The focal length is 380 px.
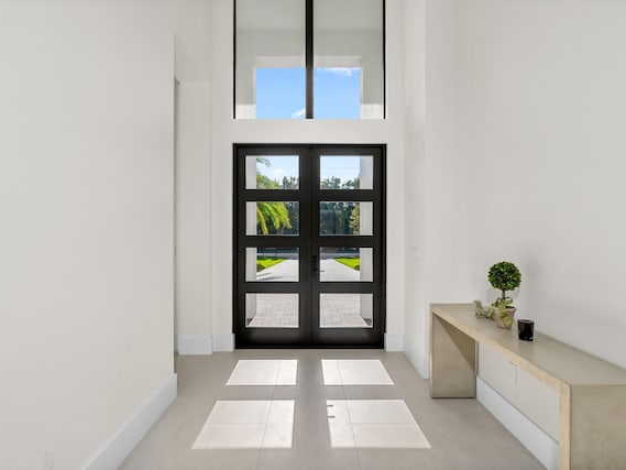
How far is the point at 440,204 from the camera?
344cm

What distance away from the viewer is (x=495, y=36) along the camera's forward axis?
2778 mm

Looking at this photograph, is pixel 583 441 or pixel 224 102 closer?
pixel 583 441

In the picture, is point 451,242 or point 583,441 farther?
point 451,242

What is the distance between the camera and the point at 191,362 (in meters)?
3.85

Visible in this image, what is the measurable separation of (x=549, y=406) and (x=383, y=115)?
3248mm

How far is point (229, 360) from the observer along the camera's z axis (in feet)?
12.8

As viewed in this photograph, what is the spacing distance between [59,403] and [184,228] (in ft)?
8.51

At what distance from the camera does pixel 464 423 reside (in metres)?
2.61

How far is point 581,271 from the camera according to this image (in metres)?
1.93

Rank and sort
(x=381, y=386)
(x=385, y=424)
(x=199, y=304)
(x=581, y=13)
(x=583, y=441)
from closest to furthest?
(x=583, y=441), (x=581, y=13), (x=385, y=424), (x=381, y=386), (x=199, y=304)

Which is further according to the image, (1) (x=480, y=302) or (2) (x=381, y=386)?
(2) (x=381, y=386)

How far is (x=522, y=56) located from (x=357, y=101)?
2116 mm

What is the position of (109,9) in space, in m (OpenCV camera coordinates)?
(-1.11, -1.23, 2.05)

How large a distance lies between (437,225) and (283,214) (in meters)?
1.75

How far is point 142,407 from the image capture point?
7.96 feet

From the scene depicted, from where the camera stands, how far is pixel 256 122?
4228 millimetres

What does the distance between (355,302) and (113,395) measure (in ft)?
9.25

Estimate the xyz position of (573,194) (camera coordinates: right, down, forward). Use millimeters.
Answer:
(1367, -214, 1992)

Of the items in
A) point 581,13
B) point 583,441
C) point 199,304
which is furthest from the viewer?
point 199,304

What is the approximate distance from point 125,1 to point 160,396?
2590 millimetres

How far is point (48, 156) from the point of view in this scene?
61.9 inches

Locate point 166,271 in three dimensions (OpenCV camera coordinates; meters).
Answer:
(-1.11, 0.28, 2.85)
